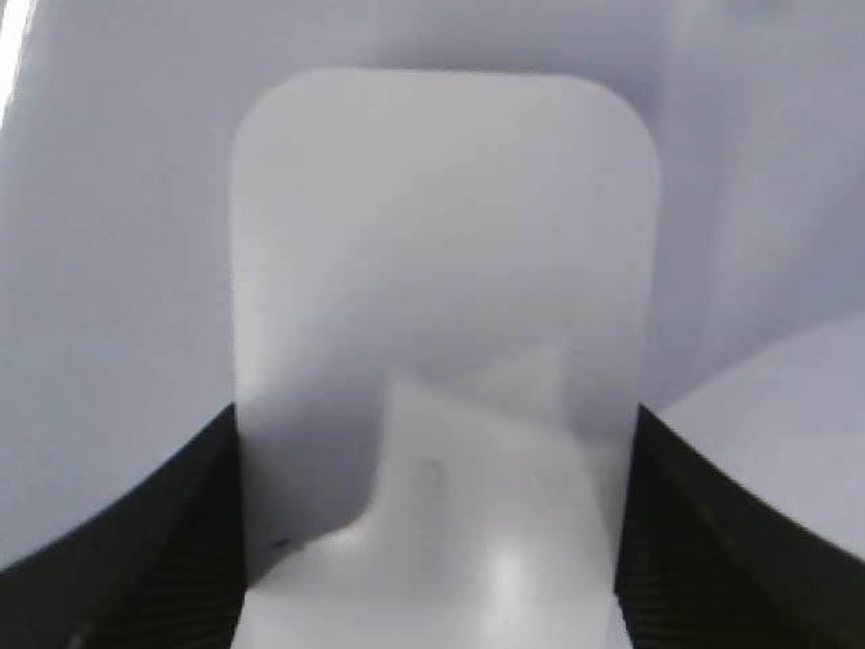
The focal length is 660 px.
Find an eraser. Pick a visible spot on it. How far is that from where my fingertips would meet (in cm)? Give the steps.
Where the fingertips would meet: pixel (429, 439), depth ≈ 12.1 cm
Eraser: pixel (438, 296), depth ≈ 10.0 cm
Ahead = object depth - fingertip depth = 10.0 - 12.1 = -2.1 cm
Right of the fingertips ≈ 0.2 cm
Down from the fingertips ≈ -2.6 cm
Straight-line distance = √(ahead² + right² + down²) = √((-2.1)² + 0.2² + (-2.6)²) = 3.3 cm
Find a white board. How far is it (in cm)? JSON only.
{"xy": [108, 204], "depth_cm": 12.7}
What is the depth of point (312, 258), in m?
0.099
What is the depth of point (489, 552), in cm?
11.0
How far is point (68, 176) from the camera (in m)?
0.126
